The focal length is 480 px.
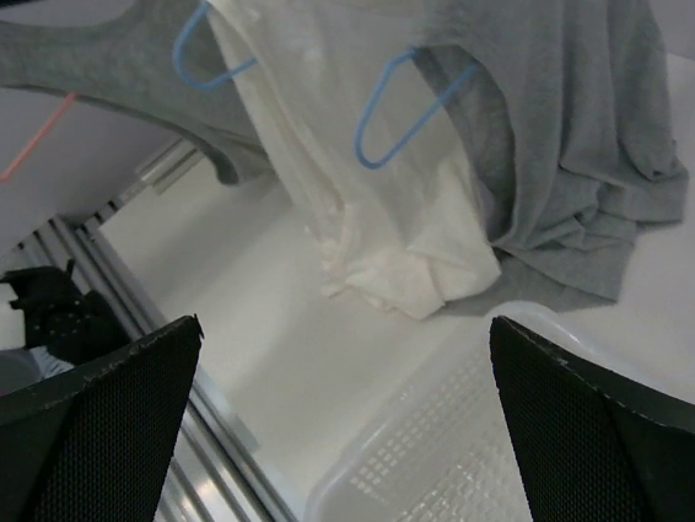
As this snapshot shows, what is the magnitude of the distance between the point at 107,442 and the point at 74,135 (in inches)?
31.43

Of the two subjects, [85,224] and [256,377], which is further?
[85,224]

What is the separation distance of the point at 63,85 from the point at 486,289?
1.406ft

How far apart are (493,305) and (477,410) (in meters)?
0.116

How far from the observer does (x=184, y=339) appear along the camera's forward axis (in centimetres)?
13.5

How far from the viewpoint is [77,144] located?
76.4cm

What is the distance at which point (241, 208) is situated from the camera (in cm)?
69.2

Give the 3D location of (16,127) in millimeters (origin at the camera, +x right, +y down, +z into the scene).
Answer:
(-481, -194, 696)

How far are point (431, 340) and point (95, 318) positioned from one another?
404mm

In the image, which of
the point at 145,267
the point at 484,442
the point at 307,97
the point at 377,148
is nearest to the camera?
the point at 307,97

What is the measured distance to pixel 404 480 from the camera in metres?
0.433

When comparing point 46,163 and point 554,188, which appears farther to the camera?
point 46,163

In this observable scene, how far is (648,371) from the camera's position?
1.448 ft

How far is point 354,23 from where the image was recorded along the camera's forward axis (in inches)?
13.04

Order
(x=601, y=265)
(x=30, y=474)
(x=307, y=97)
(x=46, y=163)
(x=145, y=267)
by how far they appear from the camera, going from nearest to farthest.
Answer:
(x=30, y=474)
(x=307, y=97)
(x=601, y=265)
(x=145, y=267)
(x=46, y=163)

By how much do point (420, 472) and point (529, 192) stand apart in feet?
0.902

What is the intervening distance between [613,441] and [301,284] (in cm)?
52.7

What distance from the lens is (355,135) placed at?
1.227 feet

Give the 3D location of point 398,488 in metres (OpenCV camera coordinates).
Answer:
(0.046, 0.205, 0.431)

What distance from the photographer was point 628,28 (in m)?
0.395

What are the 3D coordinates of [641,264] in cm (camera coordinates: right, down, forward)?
(30.5, 0.4, 49.1)

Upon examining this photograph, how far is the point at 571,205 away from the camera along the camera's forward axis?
1.570 feet
